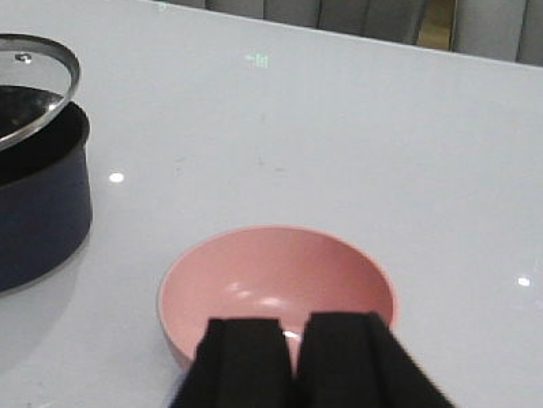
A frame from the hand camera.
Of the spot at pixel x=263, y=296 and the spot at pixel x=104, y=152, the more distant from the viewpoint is the spot at pixel x=104, y=152.
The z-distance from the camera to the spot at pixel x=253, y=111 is 719mm.
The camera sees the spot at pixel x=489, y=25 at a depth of 1195mm.
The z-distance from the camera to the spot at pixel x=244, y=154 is 637mm.
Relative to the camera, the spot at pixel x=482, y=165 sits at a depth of 634mm.
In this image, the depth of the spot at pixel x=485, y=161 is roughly 639mm.
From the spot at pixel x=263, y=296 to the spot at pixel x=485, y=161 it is 307mm.
